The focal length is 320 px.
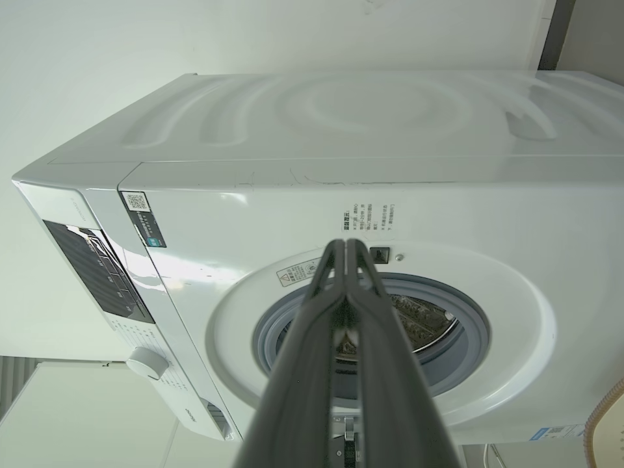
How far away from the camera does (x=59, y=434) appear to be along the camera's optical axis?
1.396m

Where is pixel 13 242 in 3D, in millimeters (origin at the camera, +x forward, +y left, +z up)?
(1247, 1101, -32)

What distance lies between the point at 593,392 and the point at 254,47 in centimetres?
98.2

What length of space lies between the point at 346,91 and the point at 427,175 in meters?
0.330

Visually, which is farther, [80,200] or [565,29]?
[565,29]

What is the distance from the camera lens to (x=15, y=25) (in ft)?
2.591

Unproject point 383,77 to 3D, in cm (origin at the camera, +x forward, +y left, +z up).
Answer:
(64.5, -14.7, 32.2)

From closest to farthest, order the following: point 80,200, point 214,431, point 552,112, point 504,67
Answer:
point 80,200
point 552,112
point 214,431
point 504,67

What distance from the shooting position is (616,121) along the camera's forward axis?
379mm

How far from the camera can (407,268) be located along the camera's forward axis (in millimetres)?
359

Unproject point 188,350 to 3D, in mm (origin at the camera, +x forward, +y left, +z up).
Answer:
(462, 170, -162)

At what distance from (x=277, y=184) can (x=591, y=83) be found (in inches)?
26.35

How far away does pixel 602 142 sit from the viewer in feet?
1.057

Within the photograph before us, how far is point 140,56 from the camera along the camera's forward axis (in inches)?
32.05

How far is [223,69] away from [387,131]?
60.4 centimetres

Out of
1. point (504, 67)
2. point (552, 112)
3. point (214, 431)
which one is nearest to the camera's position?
point (552, 112)

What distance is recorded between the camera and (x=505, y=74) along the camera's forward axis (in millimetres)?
642

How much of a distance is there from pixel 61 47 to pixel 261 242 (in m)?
0.886

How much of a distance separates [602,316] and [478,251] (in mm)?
219

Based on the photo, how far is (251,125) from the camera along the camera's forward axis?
1.357 ft

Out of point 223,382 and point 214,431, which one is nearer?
point 223,382

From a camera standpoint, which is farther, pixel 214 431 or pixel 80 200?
pixel 214 431

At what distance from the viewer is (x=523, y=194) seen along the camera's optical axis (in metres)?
0.268
